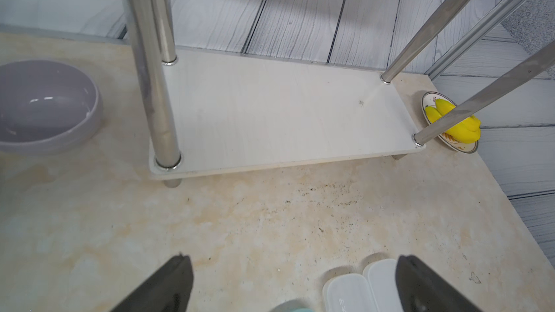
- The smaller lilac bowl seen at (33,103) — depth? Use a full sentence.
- The distance between the lens and the smaller lilac bowl is 27.3 centimeters.
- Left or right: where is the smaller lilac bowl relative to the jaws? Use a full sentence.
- In this image, the smaller lilac bowl sits on the gripper's left.
